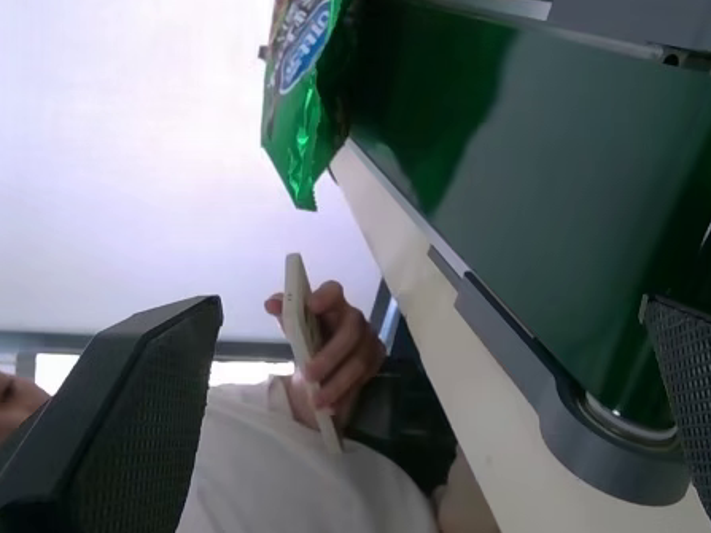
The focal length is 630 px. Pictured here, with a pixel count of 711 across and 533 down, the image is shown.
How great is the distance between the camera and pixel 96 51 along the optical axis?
2.847ft

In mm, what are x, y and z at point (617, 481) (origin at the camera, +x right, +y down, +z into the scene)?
(49, 40, 114)

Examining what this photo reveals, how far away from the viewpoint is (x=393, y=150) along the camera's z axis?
0.856ft

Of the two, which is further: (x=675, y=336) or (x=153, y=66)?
(x=153, y=66)

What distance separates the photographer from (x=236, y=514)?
61.9cm

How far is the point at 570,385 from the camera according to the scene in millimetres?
129

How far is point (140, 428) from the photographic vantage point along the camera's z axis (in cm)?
7.3

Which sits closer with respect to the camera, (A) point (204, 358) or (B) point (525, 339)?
(A) point (204, 358)

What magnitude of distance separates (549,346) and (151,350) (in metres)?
0.093

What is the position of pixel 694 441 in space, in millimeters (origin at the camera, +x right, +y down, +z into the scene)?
(47, 25, 85)

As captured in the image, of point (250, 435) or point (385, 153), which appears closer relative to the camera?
point (385, 153)

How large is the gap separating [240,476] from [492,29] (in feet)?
1.858

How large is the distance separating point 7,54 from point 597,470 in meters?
0.959

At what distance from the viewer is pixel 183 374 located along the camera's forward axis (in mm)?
88

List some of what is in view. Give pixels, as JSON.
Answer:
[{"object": "belt", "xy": [549, 169]}, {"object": "bag", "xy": [312, 26]}]

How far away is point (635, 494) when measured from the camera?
0.375ft

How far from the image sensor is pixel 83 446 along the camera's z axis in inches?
2.47

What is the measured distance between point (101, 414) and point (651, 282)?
0.307 feet
